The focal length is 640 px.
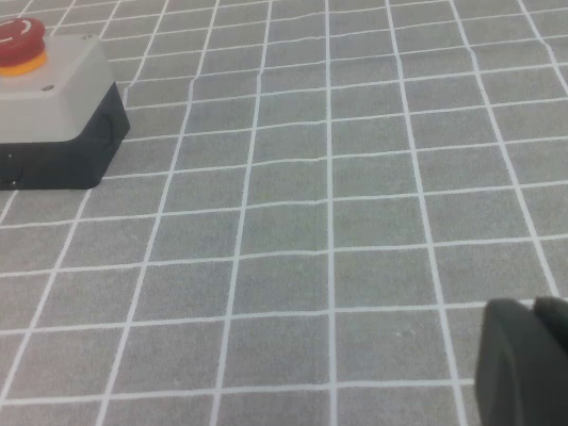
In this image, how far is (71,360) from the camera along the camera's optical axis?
11.44 inches

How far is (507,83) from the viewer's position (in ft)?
1.33

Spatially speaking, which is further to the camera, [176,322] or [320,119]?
[320,119]

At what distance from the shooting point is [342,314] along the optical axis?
11.31 inches

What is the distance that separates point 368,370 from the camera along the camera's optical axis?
10.37 inches

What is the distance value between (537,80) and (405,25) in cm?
11.9

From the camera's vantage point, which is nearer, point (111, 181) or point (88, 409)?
point (88, 409)

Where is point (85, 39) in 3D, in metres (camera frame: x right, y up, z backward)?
(-0.118, 0.103, -0.386)

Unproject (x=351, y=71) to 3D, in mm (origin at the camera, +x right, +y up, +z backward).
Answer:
(46, 97, -446)

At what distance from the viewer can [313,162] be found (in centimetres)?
37.6

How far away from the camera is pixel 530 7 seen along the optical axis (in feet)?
1.56

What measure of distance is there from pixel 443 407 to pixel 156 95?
0.31 metres

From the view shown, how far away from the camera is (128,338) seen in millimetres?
295

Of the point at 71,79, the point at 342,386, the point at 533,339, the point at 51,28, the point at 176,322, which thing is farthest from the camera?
the point at 51,28

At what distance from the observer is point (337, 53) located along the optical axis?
0.47 m

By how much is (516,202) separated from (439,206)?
0.04 metres

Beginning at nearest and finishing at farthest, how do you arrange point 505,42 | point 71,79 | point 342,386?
point 342,386 → point 71,79 → point 505,42

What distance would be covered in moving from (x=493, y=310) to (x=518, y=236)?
210 millimetres

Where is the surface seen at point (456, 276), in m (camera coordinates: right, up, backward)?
(0.079, -0.029, -0.294)

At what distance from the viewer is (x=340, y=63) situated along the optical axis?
457 millimetres

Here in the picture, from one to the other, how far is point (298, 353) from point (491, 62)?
0.26m

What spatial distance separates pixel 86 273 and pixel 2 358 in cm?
5.8

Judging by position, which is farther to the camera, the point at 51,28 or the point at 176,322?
the point at 51,28
